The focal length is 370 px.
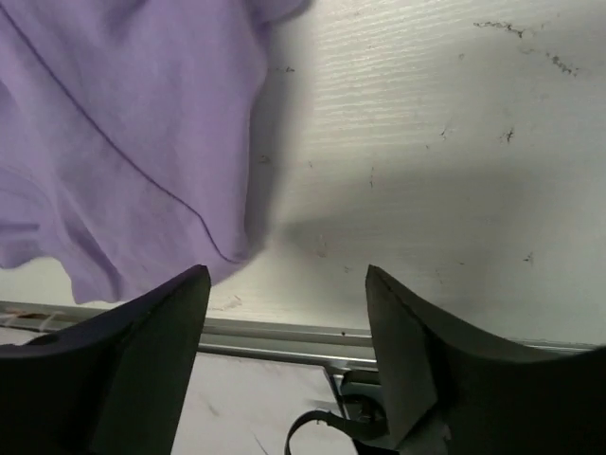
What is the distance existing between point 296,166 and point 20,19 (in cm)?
12.5

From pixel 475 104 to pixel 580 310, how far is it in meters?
0.104

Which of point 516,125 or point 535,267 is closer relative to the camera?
point 516,125

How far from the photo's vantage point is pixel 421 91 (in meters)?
0.133

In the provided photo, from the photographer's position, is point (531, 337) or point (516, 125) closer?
point (516, 125)

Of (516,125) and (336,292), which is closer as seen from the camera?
(516,125)

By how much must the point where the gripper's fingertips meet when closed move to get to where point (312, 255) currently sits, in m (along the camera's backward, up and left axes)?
(-0.042, 0.005, -0.011)

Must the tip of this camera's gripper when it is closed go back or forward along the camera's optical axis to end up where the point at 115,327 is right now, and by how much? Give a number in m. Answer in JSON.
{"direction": "back", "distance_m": 0.066}

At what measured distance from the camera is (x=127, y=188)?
0.605 ft

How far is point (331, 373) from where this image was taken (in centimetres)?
23.4

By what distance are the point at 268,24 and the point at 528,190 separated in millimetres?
116

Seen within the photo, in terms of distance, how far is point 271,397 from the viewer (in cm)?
27.3

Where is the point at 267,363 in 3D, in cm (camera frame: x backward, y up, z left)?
(-24.8, -8.7, 2.4)

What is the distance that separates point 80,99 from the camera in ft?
0.536

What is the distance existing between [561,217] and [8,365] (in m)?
0.169

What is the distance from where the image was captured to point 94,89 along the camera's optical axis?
6.37 inches

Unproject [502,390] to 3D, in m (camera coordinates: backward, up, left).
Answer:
(-0.049, -0.021, -0.027)

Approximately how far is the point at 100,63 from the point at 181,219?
0.078 metres

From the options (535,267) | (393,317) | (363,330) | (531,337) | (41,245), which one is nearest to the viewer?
(393,317)

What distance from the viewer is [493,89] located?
126 mm

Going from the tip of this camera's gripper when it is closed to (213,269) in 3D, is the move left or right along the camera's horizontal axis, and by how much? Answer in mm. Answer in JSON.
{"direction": "left", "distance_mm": 43}

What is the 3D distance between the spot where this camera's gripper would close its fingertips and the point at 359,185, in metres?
0.050

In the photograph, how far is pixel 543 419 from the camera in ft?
0.151

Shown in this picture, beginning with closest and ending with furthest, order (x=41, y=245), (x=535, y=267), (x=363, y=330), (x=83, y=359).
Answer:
(x=83, y=359) → (x=535, y=267) → (x=363, y=330) → (x=41, y=245)

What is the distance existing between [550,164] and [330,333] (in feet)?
0.464

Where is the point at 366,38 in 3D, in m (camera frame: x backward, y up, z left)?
(-0.129, 0.068, -0.022)

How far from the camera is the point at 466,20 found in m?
0.118
